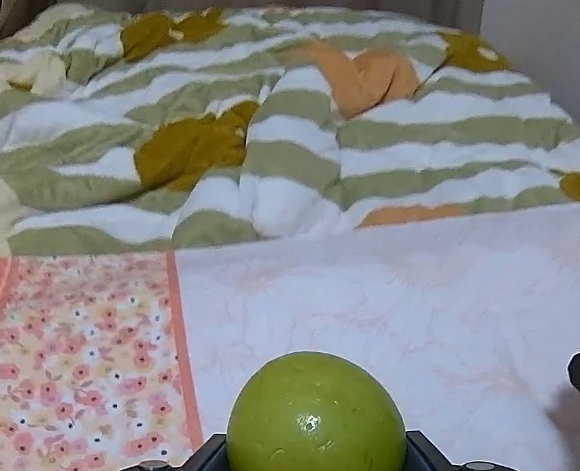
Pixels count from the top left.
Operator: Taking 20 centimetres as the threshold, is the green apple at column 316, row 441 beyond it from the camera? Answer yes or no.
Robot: no
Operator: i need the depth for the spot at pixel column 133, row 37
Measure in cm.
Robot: 98.0 centimetres
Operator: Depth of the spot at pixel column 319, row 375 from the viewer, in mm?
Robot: 131 millimetres
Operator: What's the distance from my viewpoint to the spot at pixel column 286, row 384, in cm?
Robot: 12.9 centimetres
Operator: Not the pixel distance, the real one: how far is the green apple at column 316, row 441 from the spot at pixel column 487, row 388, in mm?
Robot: 164 millimetres
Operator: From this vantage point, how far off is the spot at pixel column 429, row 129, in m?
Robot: 0.814 metres
